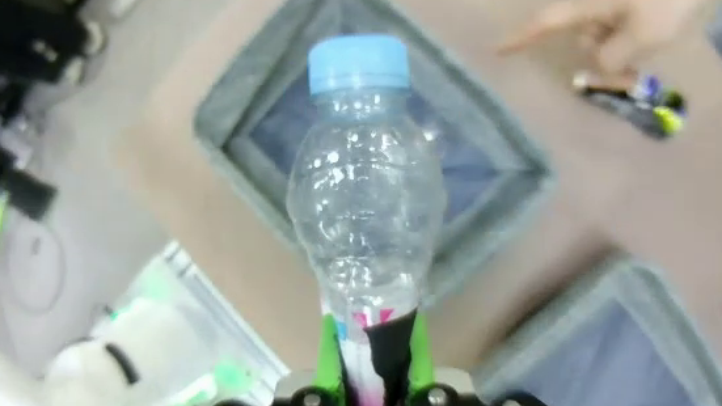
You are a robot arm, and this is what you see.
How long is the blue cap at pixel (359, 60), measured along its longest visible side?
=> 3.0 cm
